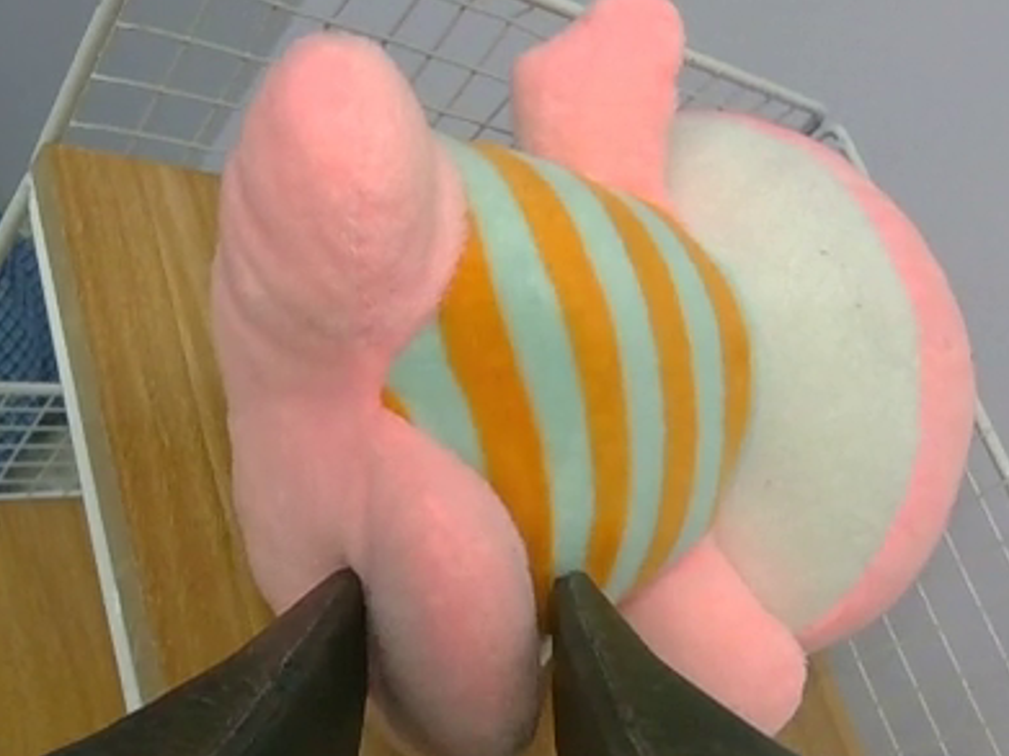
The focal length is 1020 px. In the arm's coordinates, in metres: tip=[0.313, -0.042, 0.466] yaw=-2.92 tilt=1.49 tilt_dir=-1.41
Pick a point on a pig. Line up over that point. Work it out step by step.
Pig: at (602, 341)
Where the gripper would land: (455, 589)
Offset right in the picture ≈ 0.004 m
Offset up in the picture ≈ 0.027 m
Picture right, in the arm's axes = (cos(yaw), sin(yaw)) = (cos(-2.92), sin(-2.92)) = (-0.976, -0.220)
Picture up, in the arm's axes = (-sin(yaw), cos(yaw)) = (0.220, -0.976)
Move = offset right * picture right + offset up * picture up = 0.004 * (-0.976, -0.220) + 0.027 * (0.220, -0.976) = (0.002, -0.027) m
Target = tip + move = (0.313, -0.042) + (0.002, -0.027) = (0.315, -0.069) m
Length of the move = sqrt(0.002^2 + (-0.027)^2) = 0.027 m
Lined up already (within 0.02 m)? 0.027 >= 0.02, so no
